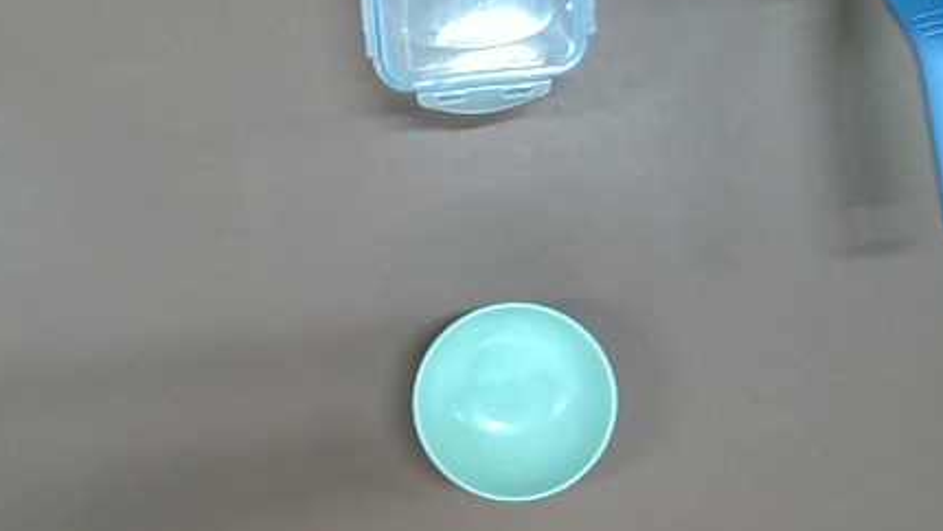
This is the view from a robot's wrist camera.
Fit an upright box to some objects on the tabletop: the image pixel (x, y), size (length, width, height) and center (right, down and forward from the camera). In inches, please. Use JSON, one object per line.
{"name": "mint green bowl", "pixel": [516, 402], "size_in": [5.4, 5.3, 1.0], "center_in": [1.2, 3.8, 23.6]}

